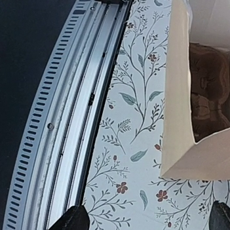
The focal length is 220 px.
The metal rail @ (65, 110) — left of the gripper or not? Yes.
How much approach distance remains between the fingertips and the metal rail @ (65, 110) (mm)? 273
